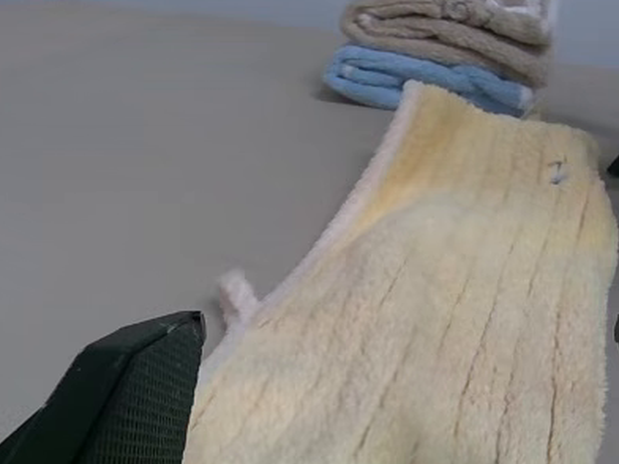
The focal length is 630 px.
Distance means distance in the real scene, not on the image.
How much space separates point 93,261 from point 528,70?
11.87 inches

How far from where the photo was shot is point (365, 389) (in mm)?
180

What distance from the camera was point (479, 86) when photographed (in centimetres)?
42.5

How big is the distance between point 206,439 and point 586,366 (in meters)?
0.12

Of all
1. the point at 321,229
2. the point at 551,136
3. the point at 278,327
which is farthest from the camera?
the point at 551,136

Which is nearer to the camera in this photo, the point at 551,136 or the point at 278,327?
the point at 278,327

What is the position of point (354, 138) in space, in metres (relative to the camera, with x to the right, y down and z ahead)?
(0.029, -0.059, 0.396)

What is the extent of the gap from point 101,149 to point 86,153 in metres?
0.01

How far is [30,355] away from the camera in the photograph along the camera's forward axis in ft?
0.66

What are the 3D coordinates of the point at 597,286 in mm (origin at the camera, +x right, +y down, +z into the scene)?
(115, 22, 240)

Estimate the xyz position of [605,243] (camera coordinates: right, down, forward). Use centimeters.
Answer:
(13.2, 0.5, 26.9)

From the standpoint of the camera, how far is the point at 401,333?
20.1 cm

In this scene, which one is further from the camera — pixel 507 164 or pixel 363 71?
pixel 363 71

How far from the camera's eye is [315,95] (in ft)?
1.55

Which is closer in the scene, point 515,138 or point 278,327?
point 278,327

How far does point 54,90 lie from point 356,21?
213 millimetres

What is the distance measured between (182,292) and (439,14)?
27.9cm

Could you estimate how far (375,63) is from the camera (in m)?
0.43

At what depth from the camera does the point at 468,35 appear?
411 mm

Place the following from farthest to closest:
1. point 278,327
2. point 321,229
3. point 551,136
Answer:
1. point 551,136
2. point 321,229
3. point 278,327

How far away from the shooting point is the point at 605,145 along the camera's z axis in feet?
1.33

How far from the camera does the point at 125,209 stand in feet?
0.97

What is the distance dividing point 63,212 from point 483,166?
206mm
